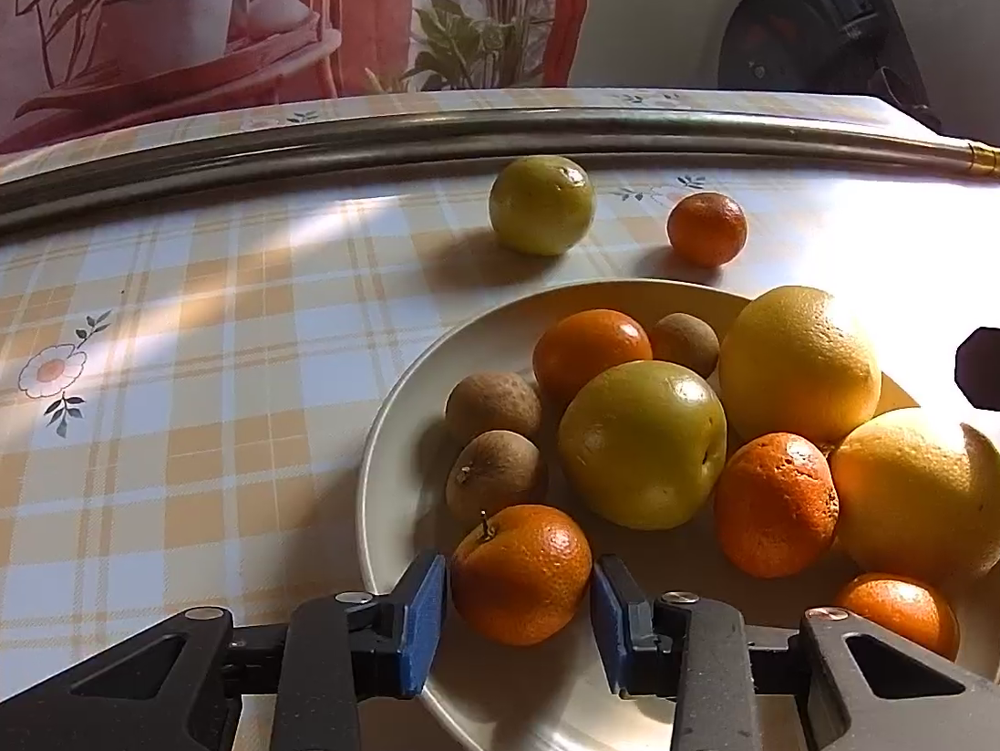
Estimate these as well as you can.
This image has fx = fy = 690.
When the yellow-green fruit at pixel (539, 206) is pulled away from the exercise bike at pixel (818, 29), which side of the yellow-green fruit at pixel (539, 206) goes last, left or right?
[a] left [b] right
b
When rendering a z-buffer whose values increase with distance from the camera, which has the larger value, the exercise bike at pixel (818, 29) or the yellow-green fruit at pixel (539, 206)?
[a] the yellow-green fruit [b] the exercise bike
b
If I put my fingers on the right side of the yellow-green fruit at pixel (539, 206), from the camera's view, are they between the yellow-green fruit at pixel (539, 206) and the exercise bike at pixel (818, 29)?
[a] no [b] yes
b
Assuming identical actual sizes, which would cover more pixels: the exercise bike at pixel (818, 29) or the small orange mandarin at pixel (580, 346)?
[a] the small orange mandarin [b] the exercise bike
a
